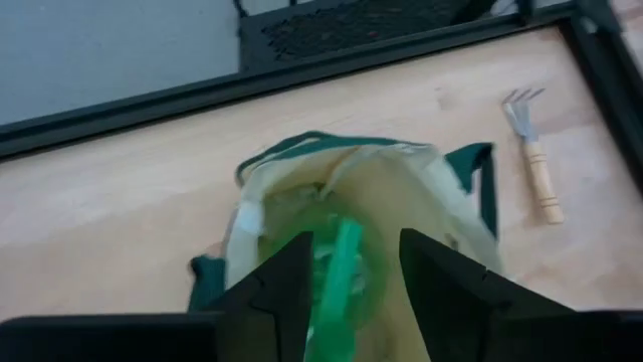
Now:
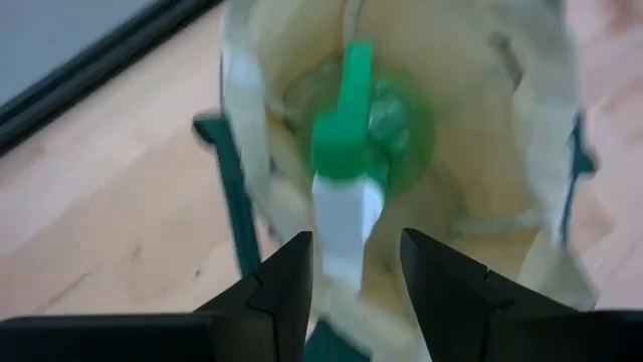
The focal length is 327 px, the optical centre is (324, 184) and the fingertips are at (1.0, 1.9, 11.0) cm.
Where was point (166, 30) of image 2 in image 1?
[171, 113]
